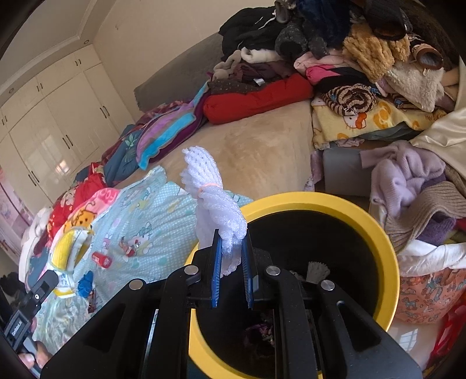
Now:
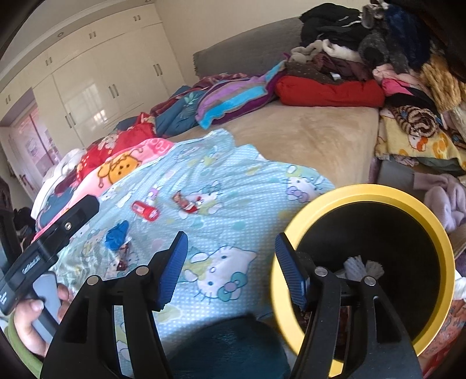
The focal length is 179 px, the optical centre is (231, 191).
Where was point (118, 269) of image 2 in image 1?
[89, 312]
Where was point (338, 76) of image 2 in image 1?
[262, 81]
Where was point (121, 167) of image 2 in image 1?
[81, 222]
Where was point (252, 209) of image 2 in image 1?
[171, 244]
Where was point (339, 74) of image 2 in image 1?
[262, 78]
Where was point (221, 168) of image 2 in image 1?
[151, 210]
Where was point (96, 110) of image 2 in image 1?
[55, 163]
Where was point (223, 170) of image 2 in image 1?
[152, 211]
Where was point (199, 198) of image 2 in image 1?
[137, 241]
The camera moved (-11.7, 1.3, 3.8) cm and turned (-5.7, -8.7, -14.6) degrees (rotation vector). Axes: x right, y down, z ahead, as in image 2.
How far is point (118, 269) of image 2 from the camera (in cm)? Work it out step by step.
Match in image 1: (89, 312)
Lens distortion: too large to triangulate
Depth by eye ≈ 27.6 cm
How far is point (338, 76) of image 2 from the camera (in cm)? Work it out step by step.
Match in image 1: (262, 81)
Lens distortion: too large to triangulate
Depth by eye ≈ 60.4 cm
